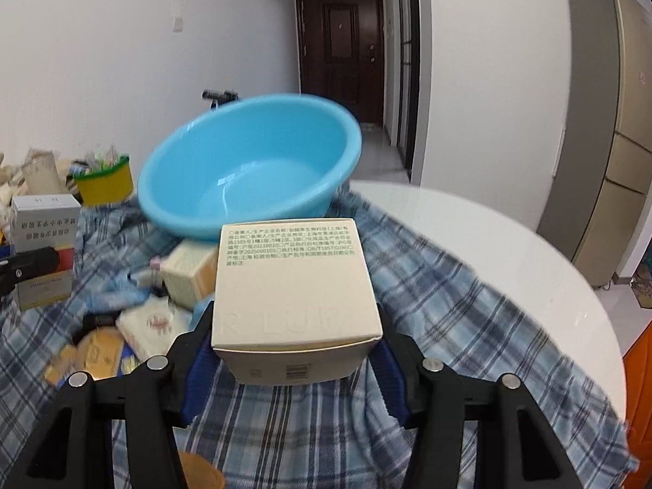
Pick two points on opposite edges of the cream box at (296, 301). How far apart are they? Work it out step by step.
True size: about 5.7 cm
Edge pixels: (214, 307), (375, 297)
Size in pixels = sqrt((375 - 214)^2 + (307 - 297)^2) = 161 px
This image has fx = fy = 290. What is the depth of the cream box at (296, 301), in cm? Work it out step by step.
Depth = focal length * true size / size in pixels = 290 * 5.7 / 161 = 10.3 cm
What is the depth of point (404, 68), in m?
2.380
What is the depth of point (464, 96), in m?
1.184
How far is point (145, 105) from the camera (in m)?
1.029
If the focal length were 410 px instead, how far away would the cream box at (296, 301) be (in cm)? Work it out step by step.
Depth = focal length * true size / size in pixels = 410 * 5.7 / 161 = 14.5 cm
